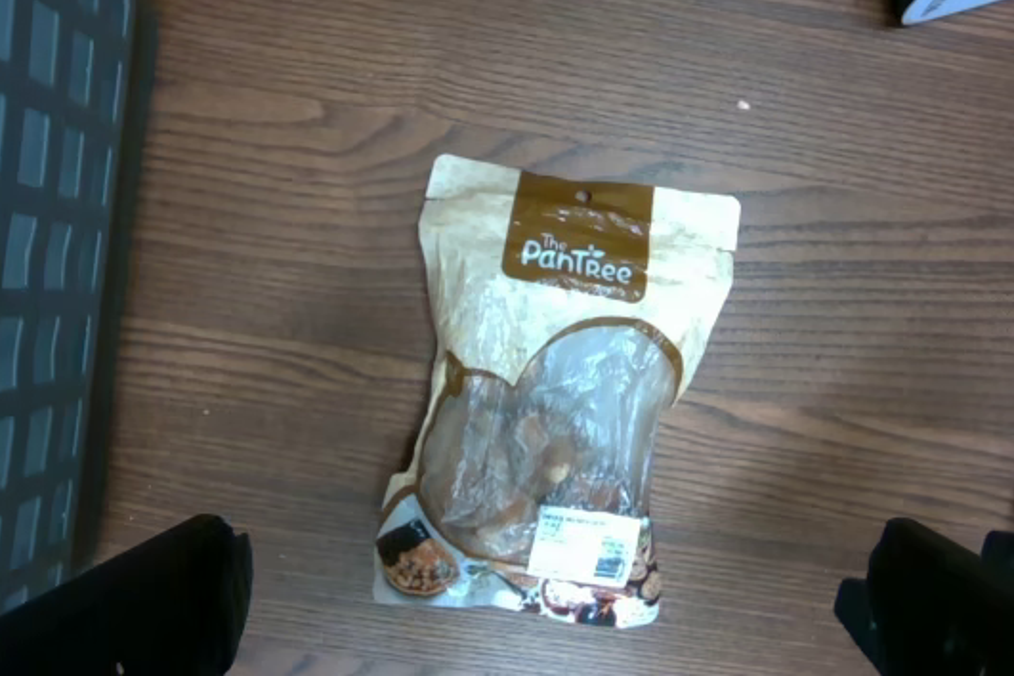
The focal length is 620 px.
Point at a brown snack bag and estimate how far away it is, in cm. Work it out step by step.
Position in the image: (581, 266)
Opposite edges: (526, 610), (585, 183)
Size in the image = sqrt((585 - 526)^2 + (610 - 183)^2) = 431 px
Real size ≈ 21.6 cm
Depth = focal length * real size / size in the image = 620 * 21.6 / 431 = 31.1 cm
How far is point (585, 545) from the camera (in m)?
0.295
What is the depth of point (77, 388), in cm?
26.4
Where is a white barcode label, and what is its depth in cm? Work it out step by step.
Position in the image: (585, 543)
Opposite edges: (534, 538), (632, 555)
Size in the image = sqrt((632 - 534)^2 + (555 - 538)^2) = 99 px
Real size ≈ 4.8 cm
Depth = focal length * real size / size in the image = 620 * 4.8 / 99 = 30.1 cm
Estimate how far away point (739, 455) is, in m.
0.336
